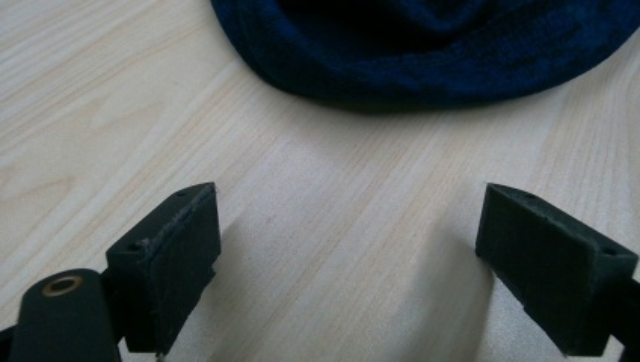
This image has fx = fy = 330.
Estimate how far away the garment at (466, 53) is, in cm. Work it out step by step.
Actual size ≈ 16.3 cm
Endpoints: (240, 53), (610, 53)
Size in the image = 610 − 240 = 370 px
Depth = focal length × actual size / size in the image = 330 × 16.3 / 370 = 14.5 cm
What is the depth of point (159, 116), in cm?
13.3
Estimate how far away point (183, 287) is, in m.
0.071
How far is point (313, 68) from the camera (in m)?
0.124
